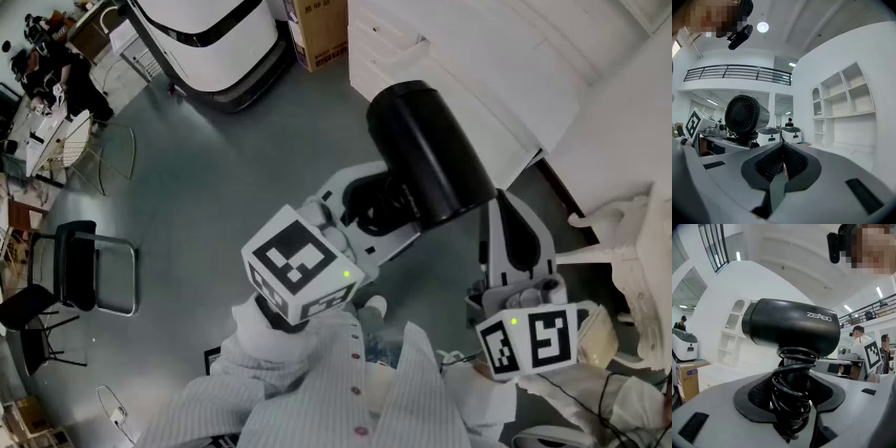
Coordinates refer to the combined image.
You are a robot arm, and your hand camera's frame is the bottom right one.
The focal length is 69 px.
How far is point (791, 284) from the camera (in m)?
1.62
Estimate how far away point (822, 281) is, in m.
3.45
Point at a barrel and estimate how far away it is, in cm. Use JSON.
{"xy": [790, 326], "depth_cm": 8.4}
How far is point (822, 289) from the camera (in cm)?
375.5
